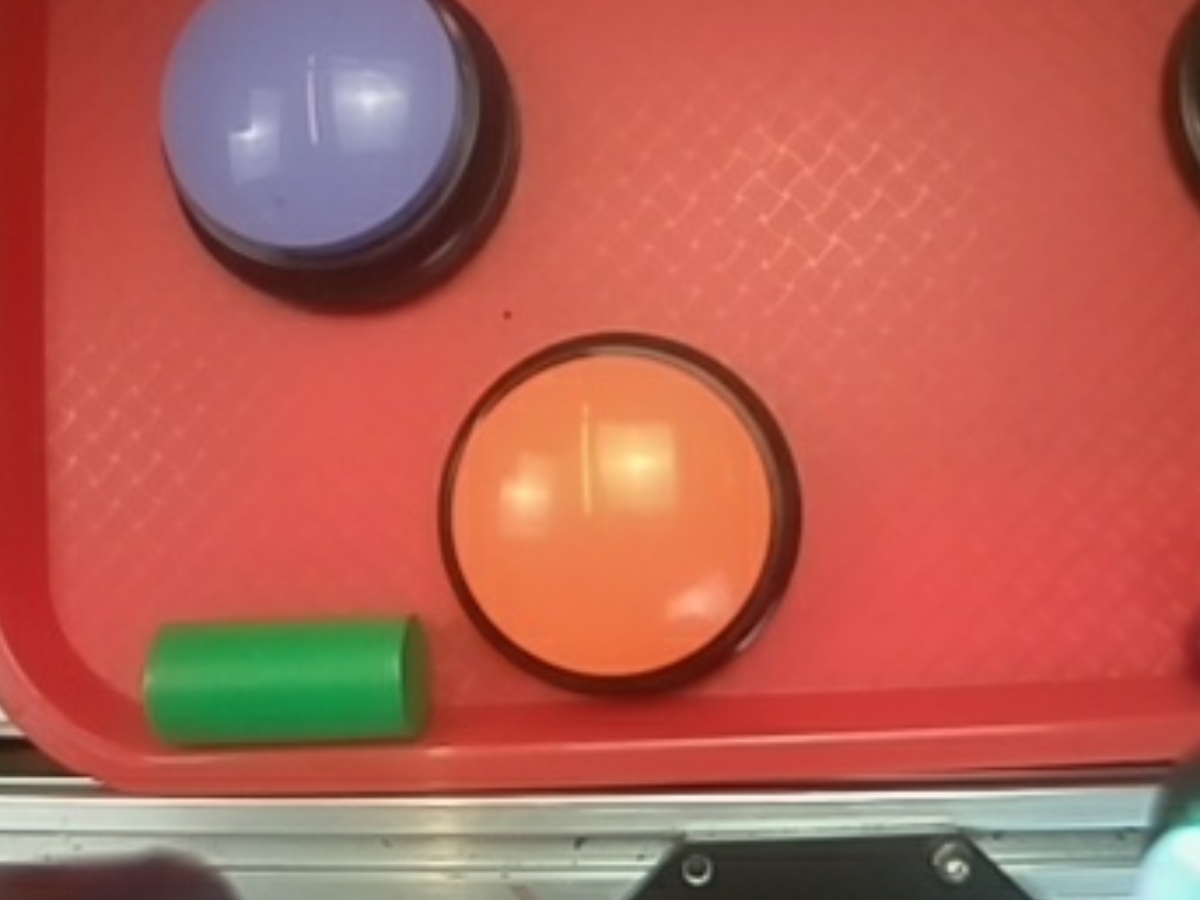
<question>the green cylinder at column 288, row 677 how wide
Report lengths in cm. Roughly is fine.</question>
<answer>3 cm</answer>
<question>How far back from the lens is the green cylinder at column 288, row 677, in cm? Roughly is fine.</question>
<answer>27 cm</answer>
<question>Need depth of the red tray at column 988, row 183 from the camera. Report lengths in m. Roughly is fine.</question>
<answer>0.29 m</answer>
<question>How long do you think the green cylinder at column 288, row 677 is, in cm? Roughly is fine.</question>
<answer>6 cm</answer>
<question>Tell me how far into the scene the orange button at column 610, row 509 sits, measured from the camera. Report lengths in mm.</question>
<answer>256 mm</answer>
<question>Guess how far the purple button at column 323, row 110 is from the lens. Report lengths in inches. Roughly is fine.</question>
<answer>10 in</answer>
